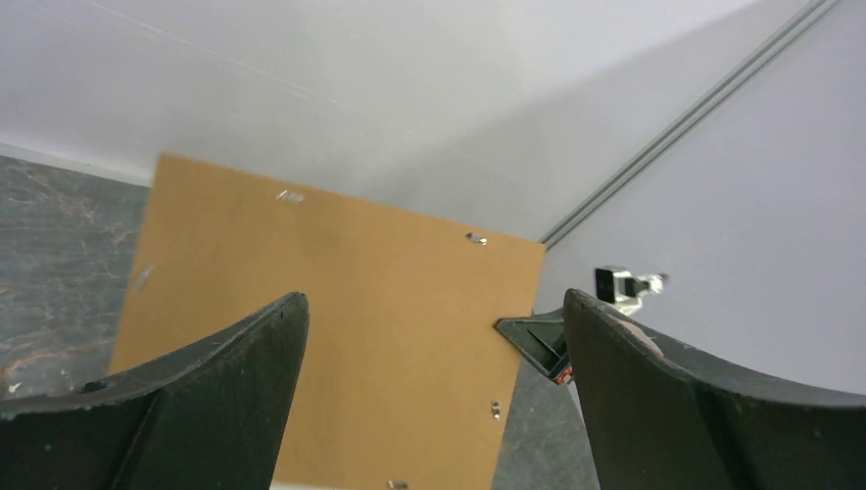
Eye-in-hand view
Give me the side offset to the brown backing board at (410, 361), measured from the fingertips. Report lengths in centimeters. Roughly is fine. 3 centimeters to the left
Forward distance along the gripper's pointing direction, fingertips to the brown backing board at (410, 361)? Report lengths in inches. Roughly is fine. 5 inches
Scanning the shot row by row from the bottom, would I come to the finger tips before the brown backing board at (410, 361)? no
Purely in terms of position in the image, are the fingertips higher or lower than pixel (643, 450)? higher
